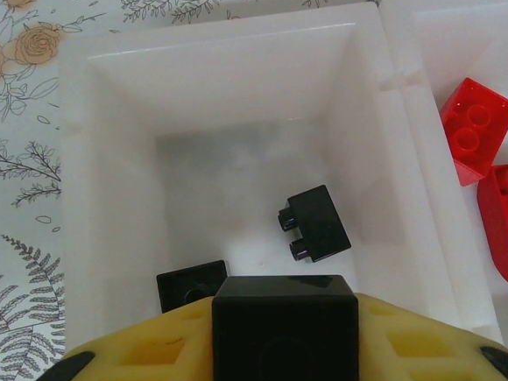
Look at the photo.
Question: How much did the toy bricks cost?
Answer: Can't tell from the photo.

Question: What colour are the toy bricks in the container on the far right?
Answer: They are red.

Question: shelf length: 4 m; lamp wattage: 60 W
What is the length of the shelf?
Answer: The shelf is 4 m long.

Question: find the forward offset of the white tray near (x=391, y=74) from the fingertips along the tool axis
No need to be exact. Write numbers in words.
Answer: Sixty millimetres.

Question: In the hand cam, gripper up or down to aim squarely at the white tray near (x=391, y=74)?
Answer: Up.

Question: Compute the depth of the black lego near (x=285, y=345) in camera coordinates. No need to be exact. Write numbers in words.
Answer: Seventy-six millimetres.

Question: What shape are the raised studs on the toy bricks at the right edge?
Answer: The studs are round, like short cylinders.

